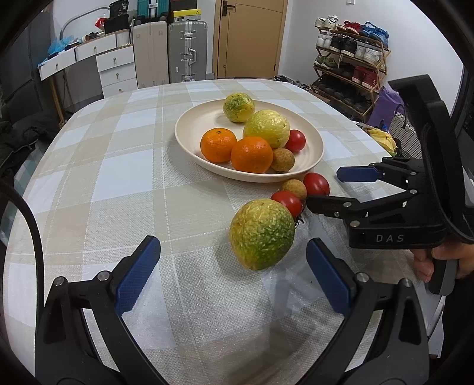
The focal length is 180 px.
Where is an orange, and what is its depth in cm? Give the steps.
Location: (252, 154)
Edges: (231, 151), (272, 157)
Size in pixels = sqrt((272 - 231)^2 + (157 - 151)^2) = 41 px
Actual size ≈ 4.9 cm
Distance from the camera = focal length * actual size / size in pixels = 180 * 4.9 / 41 = 21.5 cm
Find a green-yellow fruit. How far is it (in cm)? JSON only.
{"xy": [262, 227], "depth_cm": 12.8}
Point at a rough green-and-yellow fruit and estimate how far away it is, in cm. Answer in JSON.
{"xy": [267, 125], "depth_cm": 22.5}
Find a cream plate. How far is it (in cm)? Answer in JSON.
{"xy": [204, 116], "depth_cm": 32.7}
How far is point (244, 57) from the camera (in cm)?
230.0
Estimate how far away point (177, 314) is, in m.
0.117
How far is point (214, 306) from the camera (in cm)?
12.5
